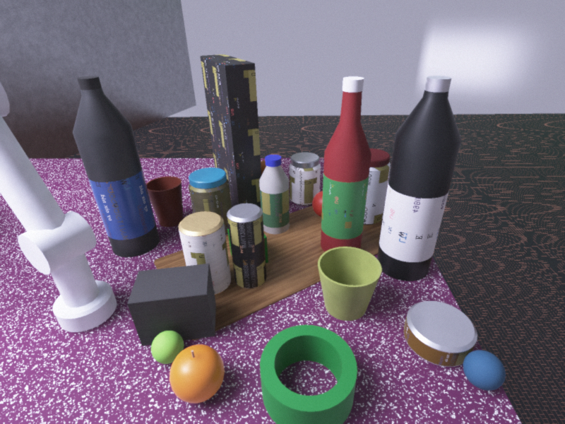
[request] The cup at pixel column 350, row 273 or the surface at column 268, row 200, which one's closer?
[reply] The cup at pixel column 350, row 273 sits closer.
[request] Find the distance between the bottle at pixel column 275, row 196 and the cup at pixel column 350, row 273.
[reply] About 209 mm, straight-line.
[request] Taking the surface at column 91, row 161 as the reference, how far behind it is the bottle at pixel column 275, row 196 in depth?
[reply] I'd say 103 mm.
